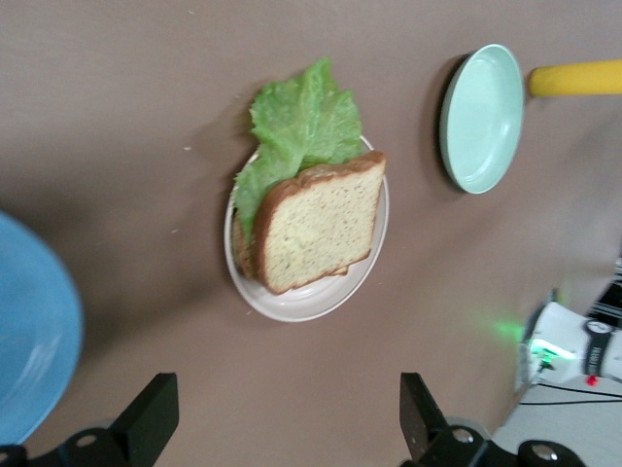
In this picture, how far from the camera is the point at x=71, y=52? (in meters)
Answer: 0.237
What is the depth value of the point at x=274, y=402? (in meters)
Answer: 0.418
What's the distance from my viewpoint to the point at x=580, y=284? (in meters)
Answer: 1.122
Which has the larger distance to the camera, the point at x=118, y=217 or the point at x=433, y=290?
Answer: point at x=433, y=290
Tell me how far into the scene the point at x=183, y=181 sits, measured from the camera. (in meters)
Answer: 0.301
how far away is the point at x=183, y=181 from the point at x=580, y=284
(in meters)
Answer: 1.237
